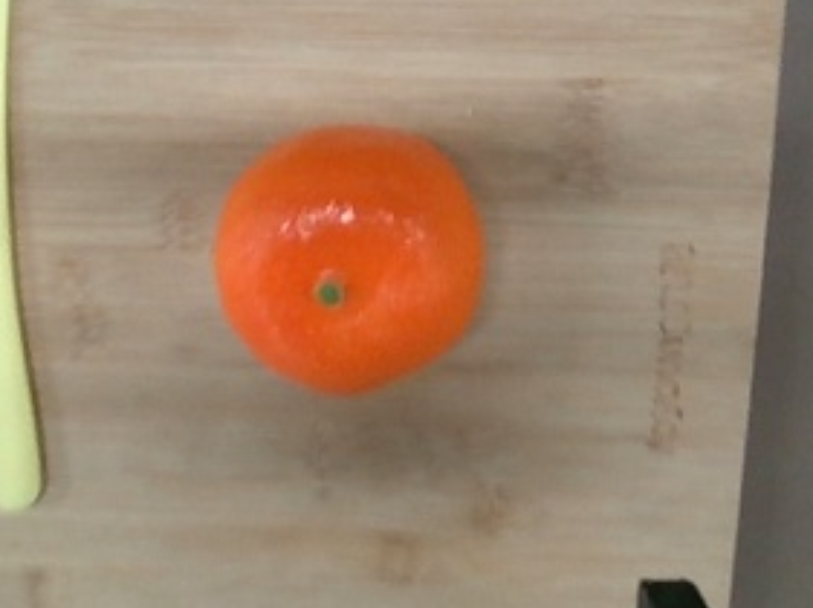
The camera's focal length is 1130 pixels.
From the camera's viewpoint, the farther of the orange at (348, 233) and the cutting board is the cutting board.
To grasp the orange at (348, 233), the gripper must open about 72 mm.
